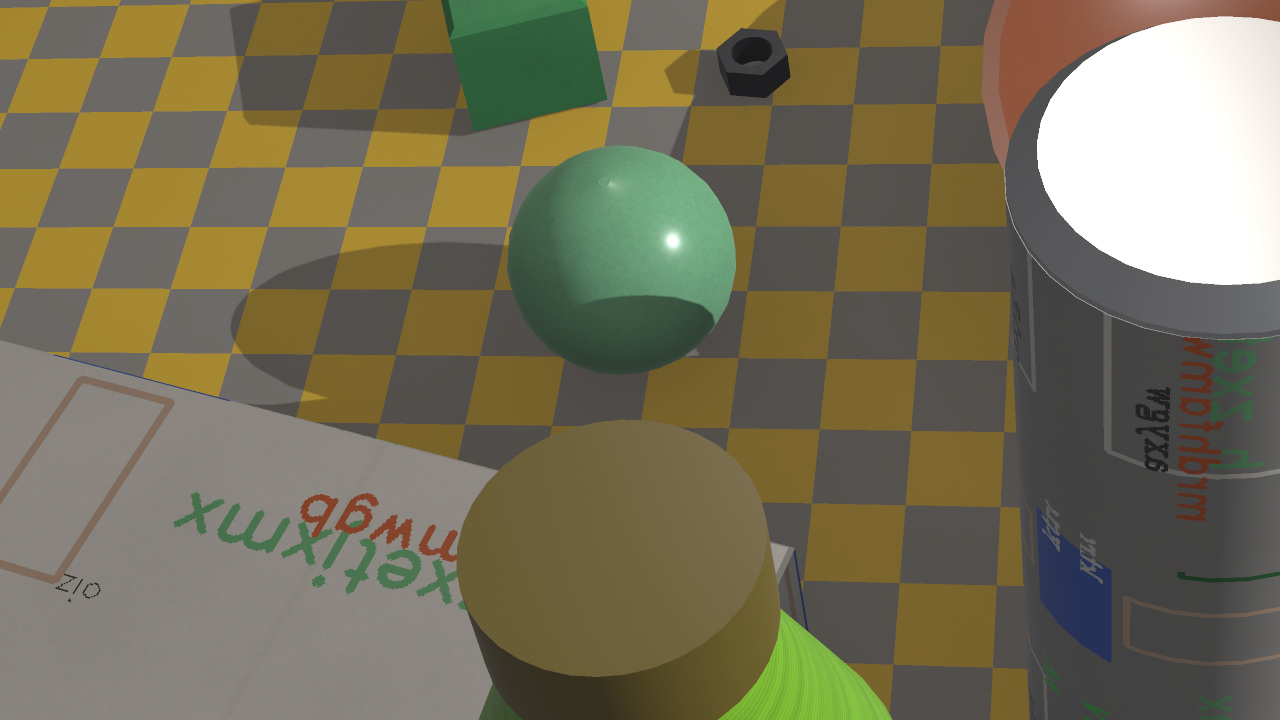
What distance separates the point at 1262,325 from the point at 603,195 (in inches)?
6.81

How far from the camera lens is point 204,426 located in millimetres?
445

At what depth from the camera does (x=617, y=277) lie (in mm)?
445

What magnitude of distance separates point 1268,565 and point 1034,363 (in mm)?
41

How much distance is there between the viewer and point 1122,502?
0.328 meters

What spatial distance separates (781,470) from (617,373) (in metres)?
0.034

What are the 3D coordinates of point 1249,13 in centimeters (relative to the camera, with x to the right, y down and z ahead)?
(11.9, -6.8, 50.0)

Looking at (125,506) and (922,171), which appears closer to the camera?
(125,506)

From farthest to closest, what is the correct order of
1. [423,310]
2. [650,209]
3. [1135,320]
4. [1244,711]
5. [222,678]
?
[423,310] > [650,209] > [222,678] > [1244,711] > [1135,320]

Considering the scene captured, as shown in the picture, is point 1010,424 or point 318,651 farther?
point 1010,424

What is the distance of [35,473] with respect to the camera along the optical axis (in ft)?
1.454

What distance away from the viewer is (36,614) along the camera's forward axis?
1.390ft

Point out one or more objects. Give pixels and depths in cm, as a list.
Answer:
- nut (751, 51): 52.1 cm

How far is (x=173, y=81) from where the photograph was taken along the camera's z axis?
21.44 inches

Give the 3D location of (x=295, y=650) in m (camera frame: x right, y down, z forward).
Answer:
(-0.055, 0.047, 0.412)

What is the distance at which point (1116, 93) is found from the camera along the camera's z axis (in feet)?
1.041

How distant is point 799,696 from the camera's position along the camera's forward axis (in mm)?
260

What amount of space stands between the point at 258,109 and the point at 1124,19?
179 mm
